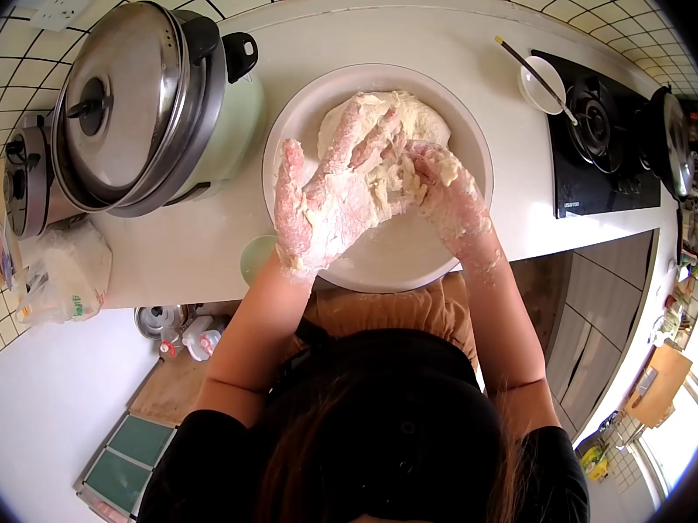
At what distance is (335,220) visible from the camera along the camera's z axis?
246 millimetres

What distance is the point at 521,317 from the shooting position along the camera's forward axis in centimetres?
26.2

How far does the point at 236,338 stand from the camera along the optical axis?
0.897 feet

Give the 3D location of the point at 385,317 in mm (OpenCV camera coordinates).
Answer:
(51, 77, 365)

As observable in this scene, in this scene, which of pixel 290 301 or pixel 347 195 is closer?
pixel 347 195

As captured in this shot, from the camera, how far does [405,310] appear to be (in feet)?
1.207

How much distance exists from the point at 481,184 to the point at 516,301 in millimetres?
198

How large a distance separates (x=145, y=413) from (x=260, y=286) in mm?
1224

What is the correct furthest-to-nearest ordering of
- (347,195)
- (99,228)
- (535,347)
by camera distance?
(99,228) > (535,347) > (347,195)

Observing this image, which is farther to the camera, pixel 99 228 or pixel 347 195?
pixel 99 228

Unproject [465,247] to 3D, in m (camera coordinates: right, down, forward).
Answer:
(0.119, -0.014, 0.256)

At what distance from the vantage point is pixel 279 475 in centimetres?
12.6

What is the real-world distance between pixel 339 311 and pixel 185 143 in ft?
0.978

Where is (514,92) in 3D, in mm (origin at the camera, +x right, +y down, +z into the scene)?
(349, -343, 392)

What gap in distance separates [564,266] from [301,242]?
1.594 meters

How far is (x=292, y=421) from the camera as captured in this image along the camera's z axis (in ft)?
0.549

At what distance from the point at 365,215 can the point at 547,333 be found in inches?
70.28

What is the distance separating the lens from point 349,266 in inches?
17.58

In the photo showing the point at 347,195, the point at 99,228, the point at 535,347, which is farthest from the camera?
the point at 99,228

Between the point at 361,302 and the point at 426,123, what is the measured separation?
0.288 meters

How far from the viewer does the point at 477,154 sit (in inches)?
13.88

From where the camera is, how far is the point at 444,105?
1.110 feet
